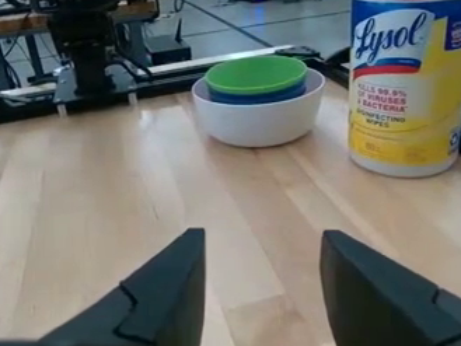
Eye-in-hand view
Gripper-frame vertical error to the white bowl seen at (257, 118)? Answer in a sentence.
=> The gripper's vertical error to the white bowl seen at (257, 118), expressed in its own frame, is 6.4 cm down.
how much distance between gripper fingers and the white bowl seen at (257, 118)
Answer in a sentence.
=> Measured from the fingertips, the white bowl seen at (257, 118) is 40.4 cm away.
